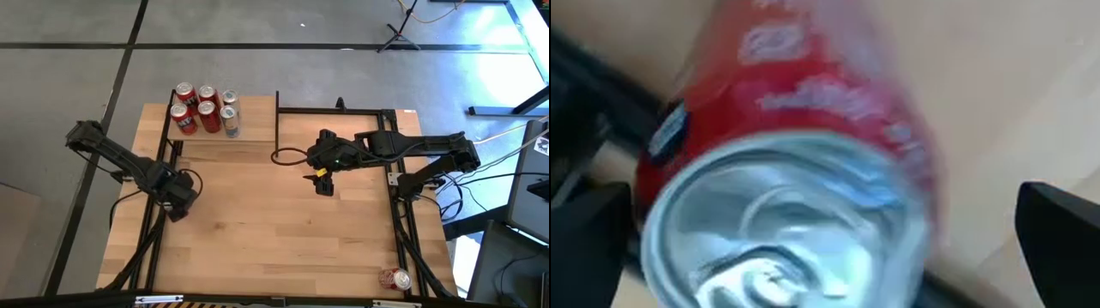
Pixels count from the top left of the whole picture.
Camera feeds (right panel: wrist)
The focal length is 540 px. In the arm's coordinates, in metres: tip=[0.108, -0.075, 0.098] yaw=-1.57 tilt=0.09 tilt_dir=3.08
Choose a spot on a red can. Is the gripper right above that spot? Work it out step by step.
Red can: at (795, 220)
Spot straight below the gripper: (818, 204)
Error right in the picture: about -0.006 m
Error up in the picture: about 0.009 m (measured in the arm's xy plane; from this camera angle, the point appears below the landing spot)
Picture right, in the arm's axes = (cos(yaw), sin(yaw)) = (cos(-1.57), sin(-1.57)) = (0.001, -1.000)
Picture up, in the arm's axes = (-sin(yaw), cos(yaw)) = (1.000, 0.001)
Move = error right * picture right + error up * picture up = -0.006 * (0.001, -1.000) + 0.009 * (1.000, 0.001) = (0.009, 0.006) m
New position = tip + move = (0.108, -0.075) + (0.009, 0.006) = (0.117, -0.069) m
Length of the move = sqrt(0.009^2 + 0.006^2) = 0.011 m
Lined up (within 0.02 m)? 0.011 < 0.02, so yes
